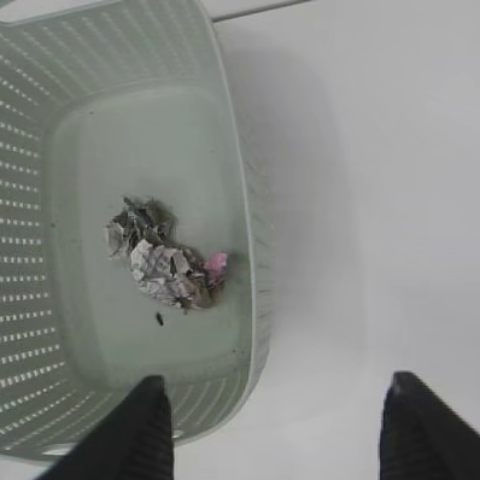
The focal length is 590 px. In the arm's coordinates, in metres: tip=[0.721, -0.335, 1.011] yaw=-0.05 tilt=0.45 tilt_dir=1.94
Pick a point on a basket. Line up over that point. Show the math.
Basket: pixel (54, 115)
Where the gripper would land: (339, 304)
Gap right in the picture ≈ -0.173 m
Gap up in the picture ≈ 0.113 m
Picture right, in the arm's axes = (cos(yaw), sin(yaw)) = (cos(-0.05), sin(-0.05)) = (0.999, -0.050)
Picture up, in the arm's axes = (-sin(yaw), cos(yaw)) = (0.050, 0.999)
Move = gap right · picture right + gap up · picture up = -0.173 · (0.999, -0.050) + 0.113 · (0.050, 0.999) = (-0.167, 0.122) m
Goal = tip + move = (0.721, -0.335) + (-0.167, 0.122) = (0.554, -0.213) m
Distance to move = √((-0.167)² + 0.122²) = 0.207 m
Lined up before the move (within 0.02 m)? 0.207 ≥ 0.02, so no
